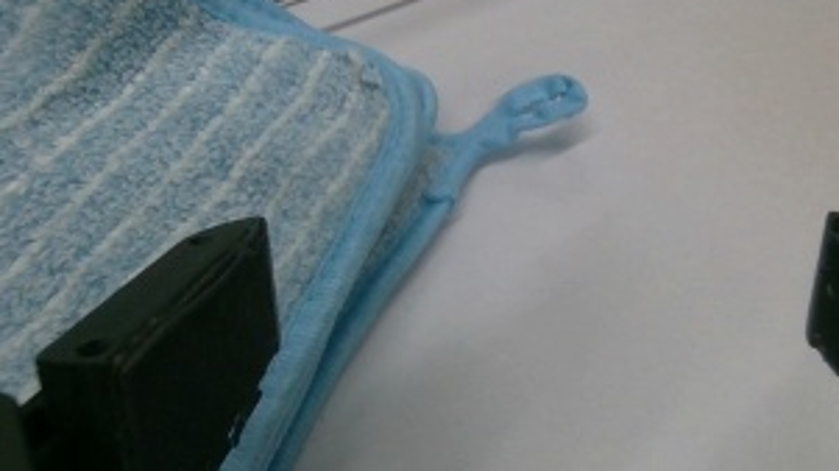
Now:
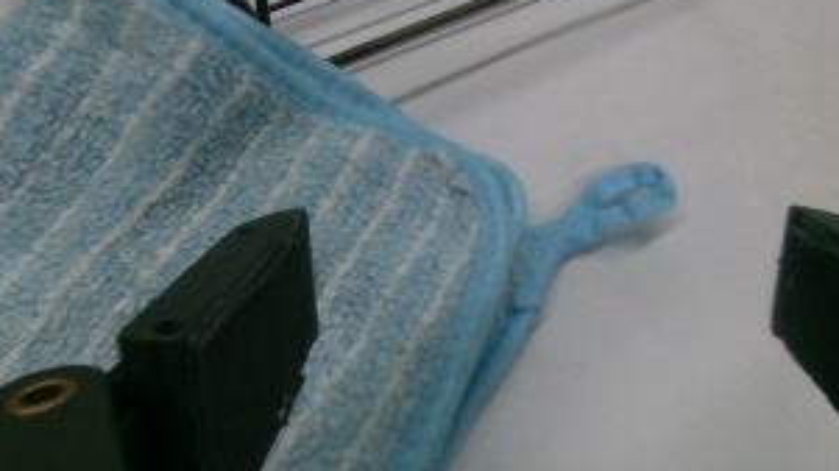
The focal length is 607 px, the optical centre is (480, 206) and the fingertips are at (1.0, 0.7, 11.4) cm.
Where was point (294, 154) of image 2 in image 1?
[205, 59]
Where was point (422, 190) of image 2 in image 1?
[333, 87]
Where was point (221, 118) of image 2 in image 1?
[127, 15]
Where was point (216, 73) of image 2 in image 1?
out of view
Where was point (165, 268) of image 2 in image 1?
[64, 156]
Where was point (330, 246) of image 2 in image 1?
[238, 134]
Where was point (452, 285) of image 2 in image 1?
[360, 159]
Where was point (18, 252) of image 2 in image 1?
out of view
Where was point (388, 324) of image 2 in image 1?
[294, 197]
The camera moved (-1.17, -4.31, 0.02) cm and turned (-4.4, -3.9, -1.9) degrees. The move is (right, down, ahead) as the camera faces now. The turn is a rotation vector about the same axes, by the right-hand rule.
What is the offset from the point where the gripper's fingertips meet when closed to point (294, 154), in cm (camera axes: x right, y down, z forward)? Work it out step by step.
In image 1: (205, 59)
Lens distortion: small
Corrected for the turn = (205, 59) rotated by (4.4, 3.9, 1.9) degrees = (254, 5)
Parallax in y = 5 - 154 = -149 px
Pixels from centre = 5 - 206 = -201 px
Depth = (focal length * move down - pixels from centre * move ahead) / parallax = (607 * (-4.31) - (-201) * 0.02) / (-149) = (-2616.17 - (-4.02)) / (-149) = -2612.15 / (-149) = 17.5 cm
Right of the camera = (x - centre x) * depth / focal length = (294 - 480) * 17.5 / 607 = -5.4 cm
Down from the camera = (y - centre y) * depth / focal length = (154 - 206) * 17.5 / 607 = -1.5 cm
Offset = (right, down, depth) - fingertips = (-5.4, -1.5, 17.5) - (1.0, 0.7, 11.4) = (-6.4, -2.2, 6.1) cm
Would closing now pinch that exact spot? no
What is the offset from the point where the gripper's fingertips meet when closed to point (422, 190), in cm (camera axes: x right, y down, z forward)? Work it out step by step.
In image 1: (333, 87)
Lens distortion: small
Corrected for the turn = (333, 87) rotated by (4.4, 3.9, 1.9) degrees = (379, 36)
Parallax in y = 36 - 190 = -154 px
Pixels from centre = 36 - 206 = -170 px
Depth = (focal length * move down - pixels from centre * move ahead) / parallax = (607 * (-4.31) - (-170) * 0.02) / (-154) = (-2616.17 - (-3.4)) / (-154) = -2612.77 / (-154) = 17.0 cm
Right of the camera = (x - centre x) * depth / focal length = (422 - 480) * 17.0 / 607 = -1.6 cm
Down from the camera = (y - centre y) * depth / focal length = (190 - 206) * 17.0 / 607 = -0.4 cm
Offset = (right, down, depth) - fingertips = (-1.6, -0.4, 17.0) - (1.0, 0.7, 11.4) = (-2.6, -1.1, 5.6) cm
Would closing now pinch that exact spot? no
